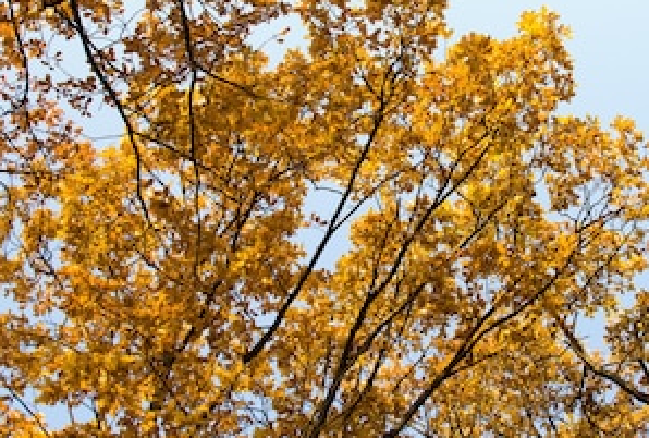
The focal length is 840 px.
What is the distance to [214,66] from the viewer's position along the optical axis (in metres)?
4.47

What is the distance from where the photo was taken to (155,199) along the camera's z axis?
15.4 ft

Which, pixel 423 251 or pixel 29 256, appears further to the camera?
pixel 29 256

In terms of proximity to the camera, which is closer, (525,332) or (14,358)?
(14,358)

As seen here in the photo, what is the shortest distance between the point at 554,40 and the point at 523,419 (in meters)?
3.82

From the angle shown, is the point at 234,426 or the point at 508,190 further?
the point at 508,190

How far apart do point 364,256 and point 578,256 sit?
54.4 inches

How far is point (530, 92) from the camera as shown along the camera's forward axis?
508 centimetres

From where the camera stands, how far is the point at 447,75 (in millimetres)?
5091

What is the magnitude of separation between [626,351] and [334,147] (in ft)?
10.1

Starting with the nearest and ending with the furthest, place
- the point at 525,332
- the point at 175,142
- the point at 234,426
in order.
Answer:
the point at 234,426 < the point at 175,142 < the point at 525,332

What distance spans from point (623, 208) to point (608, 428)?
241 centimetres

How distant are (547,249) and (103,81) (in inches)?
110

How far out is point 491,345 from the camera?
243 inches

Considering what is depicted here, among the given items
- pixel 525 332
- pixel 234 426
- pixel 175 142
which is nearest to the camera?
pixel 234 426

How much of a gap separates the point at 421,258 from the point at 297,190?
4.26ft

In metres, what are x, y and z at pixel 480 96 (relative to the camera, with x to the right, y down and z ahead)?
(0.92, -0.72, 4.86)

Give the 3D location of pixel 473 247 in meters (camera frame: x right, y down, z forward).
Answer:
(0.79, 0.15, 4.41)

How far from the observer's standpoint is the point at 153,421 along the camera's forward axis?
4096 millimetres

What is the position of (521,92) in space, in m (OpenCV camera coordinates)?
(1.21, -0.78, 5.04)

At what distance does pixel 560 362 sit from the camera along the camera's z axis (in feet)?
24.5

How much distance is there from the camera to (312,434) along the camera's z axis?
2.78 m

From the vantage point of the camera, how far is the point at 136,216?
596 cm
